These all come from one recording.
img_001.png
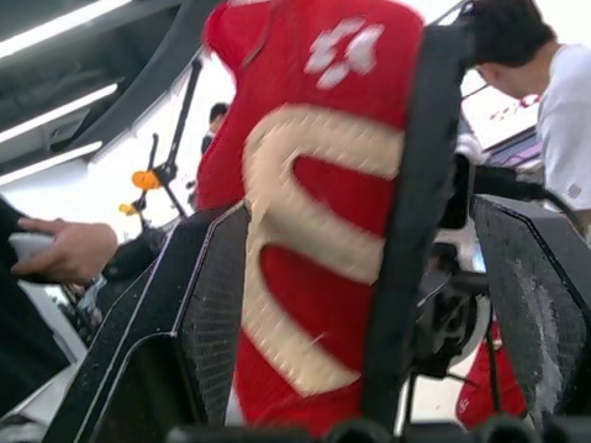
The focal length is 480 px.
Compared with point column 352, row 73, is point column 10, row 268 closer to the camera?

No.

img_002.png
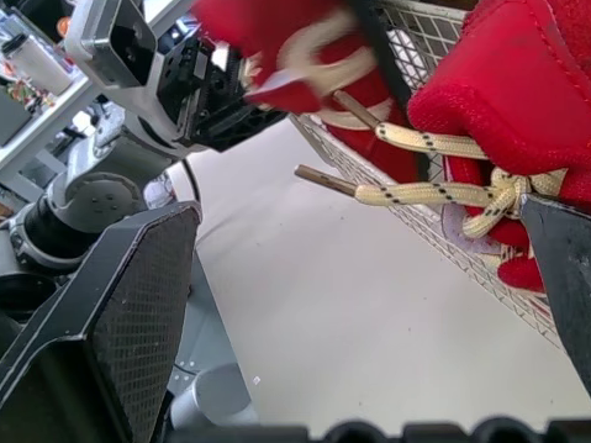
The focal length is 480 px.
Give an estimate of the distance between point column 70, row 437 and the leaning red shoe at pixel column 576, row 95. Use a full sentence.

The direct distance between point column 70, row 437 and the leaning red shoe at pixel column 576, row 95 works out to 0.110 m.

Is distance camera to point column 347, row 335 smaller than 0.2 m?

No.

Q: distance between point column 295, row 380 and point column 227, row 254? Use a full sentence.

The vector from point column 295, row 380 to point column 227, row 254 has a length of 0.147 m.

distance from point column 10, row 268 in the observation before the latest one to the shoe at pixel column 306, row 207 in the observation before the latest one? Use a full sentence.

The distance separating point column 10, row 268 in the observation before the latest one and the shoe at pixel column 306, row 207 in the observation before the latest one is roughly 0.759 m.

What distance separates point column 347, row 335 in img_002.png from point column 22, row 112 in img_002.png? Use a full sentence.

From point column 347, row 335 in img_002.png to point column 22, row 112 in img_002.png it is 1.339 m.

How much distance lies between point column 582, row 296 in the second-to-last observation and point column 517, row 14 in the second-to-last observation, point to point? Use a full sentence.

The 3D distance between point column 582, row 296 in the second-to-last observation and point column 517, row 14 in the second-to-last observation comes to 1.166 m.

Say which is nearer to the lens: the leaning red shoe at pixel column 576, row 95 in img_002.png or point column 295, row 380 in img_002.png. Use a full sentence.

Between the leaning red shoe at pixel column 576, row 95 in img_002.png and point column 295, row 380 in img_002.png, the one that comes first in depth is the leaning red shoe at pixel column 576, row 95 in img_002.png.

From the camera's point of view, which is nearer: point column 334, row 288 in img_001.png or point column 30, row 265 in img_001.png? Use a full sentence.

Of point column 334, row 288 in img_001.png and point column 30, row 265 in img_001.png, the camera is closer to point column 334, row 288 in img_001.png.

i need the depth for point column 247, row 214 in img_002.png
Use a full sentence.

The distance between the lens and point column 247, row 214 in img_002.png is 0.446 m.

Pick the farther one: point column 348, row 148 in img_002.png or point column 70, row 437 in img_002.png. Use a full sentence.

Between point column 348, row 148 in img_002.png and point column 70, row 437 in img_002.png, the one lying at greater depth is point column 348, row 148 in img_002.png.

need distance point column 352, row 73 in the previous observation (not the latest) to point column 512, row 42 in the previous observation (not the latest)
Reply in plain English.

Straight-line distance, point column 352, row 73 in the previous observation (not the latest) to point column 512, row 42 in the previous observation (not the latest): 1.111 m.

